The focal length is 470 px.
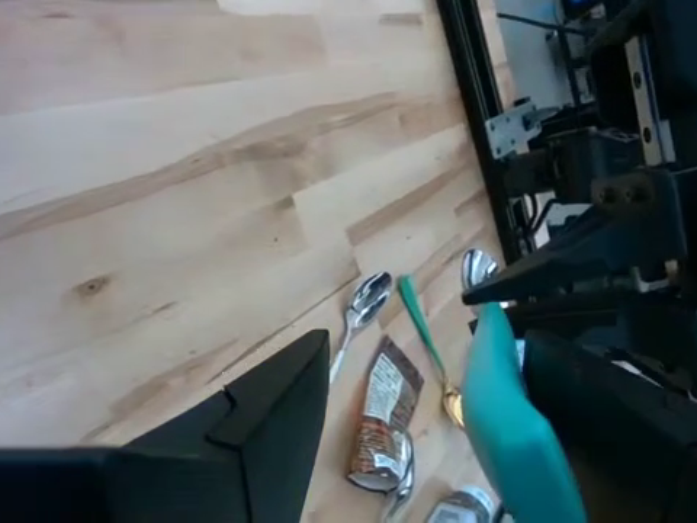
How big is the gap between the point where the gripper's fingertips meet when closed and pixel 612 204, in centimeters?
11.1

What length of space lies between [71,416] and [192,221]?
126 mm

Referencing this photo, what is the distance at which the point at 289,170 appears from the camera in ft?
1.207

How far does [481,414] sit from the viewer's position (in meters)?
0.084

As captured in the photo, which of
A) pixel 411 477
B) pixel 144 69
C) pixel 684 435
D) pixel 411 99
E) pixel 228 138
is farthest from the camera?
pixel 411 99

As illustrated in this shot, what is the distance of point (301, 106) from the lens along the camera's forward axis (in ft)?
1.256

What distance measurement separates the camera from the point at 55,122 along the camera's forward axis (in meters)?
0.255

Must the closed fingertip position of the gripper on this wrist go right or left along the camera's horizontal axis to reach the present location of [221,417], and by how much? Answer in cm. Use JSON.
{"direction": "left", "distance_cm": 3.7}

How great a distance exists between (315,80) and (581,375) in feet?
1.204

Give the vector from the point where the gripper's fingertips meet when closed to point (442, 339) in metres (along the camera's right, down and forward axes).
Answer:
(0.082, 0.064, 0.395)

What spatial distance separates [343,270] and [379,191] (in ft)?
0.306

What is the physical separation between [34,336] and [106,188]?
8.5 cm

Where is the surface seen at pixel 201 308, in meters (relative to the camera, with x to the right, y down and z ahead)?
(-0.092, 0.030, 0.305)

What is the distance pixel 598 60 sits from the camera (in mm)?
183

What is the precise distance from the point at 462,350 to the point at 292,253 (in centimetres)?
26.5

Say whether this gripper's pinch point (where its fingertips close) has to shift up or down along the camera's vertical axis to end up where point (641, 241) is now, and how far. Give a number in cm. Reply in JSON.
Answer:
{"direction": "up", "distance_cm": 2.7}

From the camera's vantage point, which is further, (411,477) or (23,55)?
(411,477)

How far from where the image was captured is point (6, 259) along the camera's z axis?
0.772 ft

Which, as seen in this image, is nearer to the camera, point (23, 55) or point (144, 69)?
point (23, 55)

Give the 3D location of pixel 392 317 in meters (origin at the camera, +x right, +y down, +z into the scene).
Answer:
(0.043, 0.053, 0.445)

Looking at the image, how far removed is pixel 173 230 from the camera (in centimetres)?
29.6

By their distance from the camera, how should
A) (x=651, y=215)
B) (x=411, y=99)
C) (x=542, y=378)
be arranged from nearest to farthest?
(x=542, y=378) < (x=651, y=215) < (x=411, y=99)

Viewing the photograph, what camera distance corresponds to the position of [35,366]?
0.240 metres

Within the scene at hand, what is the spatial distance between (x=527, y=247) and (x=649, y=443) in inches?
24.56

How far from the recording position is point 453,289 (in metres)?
0.530

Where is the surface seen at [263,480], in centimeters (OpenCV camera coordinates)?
(-1.2, 3.0, 6.6)

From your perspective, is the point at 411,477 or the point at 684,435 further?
the point at 411,477
